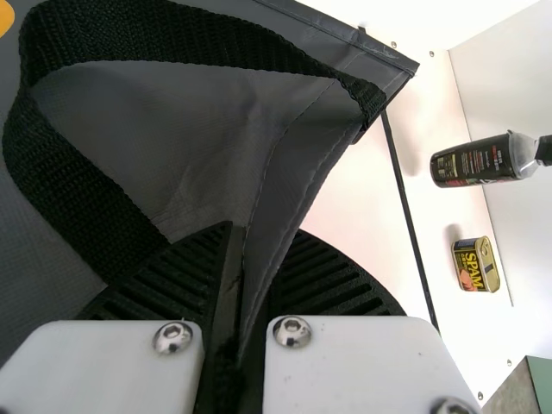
lens-to-point (539, 119) distance	64.5 cm
estimated depth of point (435, 266)	59.2 cm
point (435, 211) distance from lens	62.0 cm
point (440, 34) distance from viewpoint	67.4 cm
measured depth of point (436, 306)	57.4 cm
point (435, 211)–point (461, 260) distance	10.4 cm
point (471, 270) observed depth	61.3 cm
depth reading for point (461, 260)	62.1 cm
